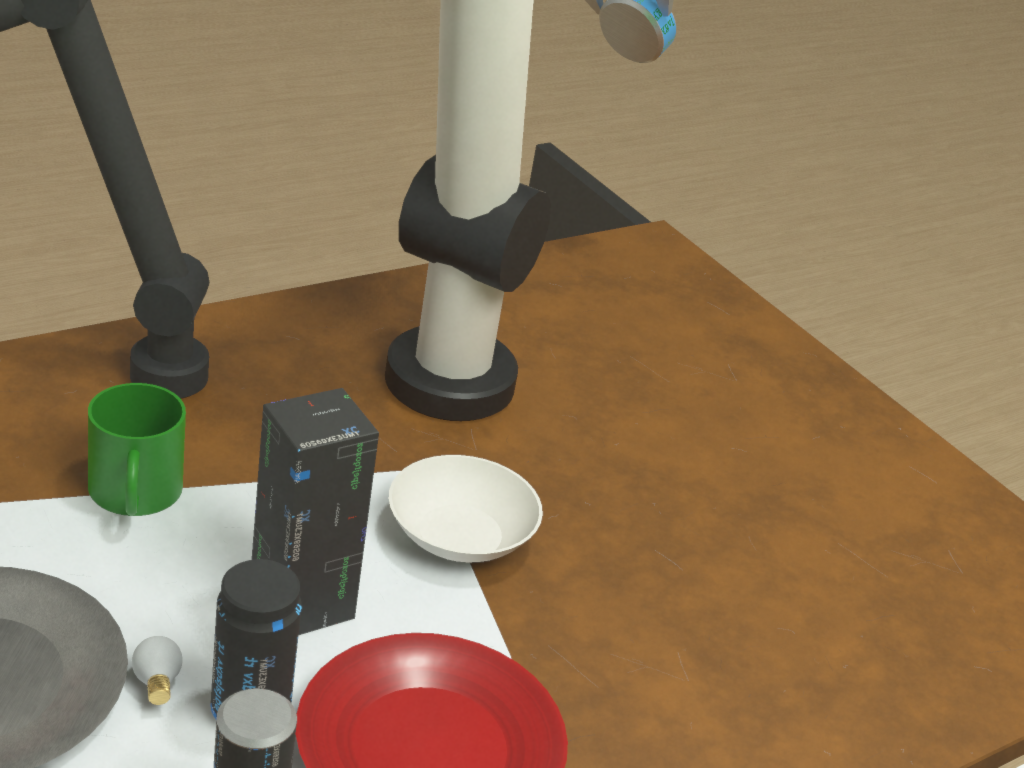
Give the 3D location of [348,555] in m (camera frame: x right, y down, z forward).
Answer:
(-0.134, 0.140, 1.239)

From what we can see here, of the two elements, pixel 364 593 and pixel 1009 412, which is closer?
pixel 364 593

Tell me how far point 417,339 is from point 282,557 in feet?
1.438

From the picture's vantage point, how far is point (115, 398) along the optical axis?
136.9cm

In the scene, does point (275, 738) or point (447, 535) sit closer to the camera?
point (275, 738)

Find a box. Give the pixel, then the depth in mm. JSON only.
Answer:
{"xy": [316, 499], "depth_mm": 1183}

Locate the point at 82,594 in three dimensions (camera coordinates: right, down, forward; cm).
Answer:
(-35.2, 17.3, 124.3)

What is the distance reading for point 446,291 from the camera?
1.497m

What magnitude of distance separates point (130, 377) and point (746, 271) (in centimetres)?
200.9

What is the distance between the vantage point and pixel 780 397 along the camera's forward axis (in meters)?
1.682

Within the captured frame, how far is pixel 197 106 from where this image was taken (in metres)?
3.553

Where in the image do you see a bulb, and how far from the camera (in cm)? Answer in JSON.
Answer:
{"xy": [157, 666], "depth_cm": 116.9}

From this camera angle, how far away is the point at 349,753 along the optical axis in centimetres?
116.0

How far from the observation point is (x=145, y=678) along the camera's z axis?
1170 millimetres

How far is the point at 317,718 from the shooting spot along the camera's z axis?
117.1cm

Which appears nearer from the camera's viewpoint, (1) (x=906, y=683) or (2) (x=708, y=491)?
(1) (x=906, y=683)

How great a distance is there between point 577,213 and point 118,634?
193.4 centimetres

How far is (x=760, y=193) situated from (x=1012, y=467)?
3.512 ft

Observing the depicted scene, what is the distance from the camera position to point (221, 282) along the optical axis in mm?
2932
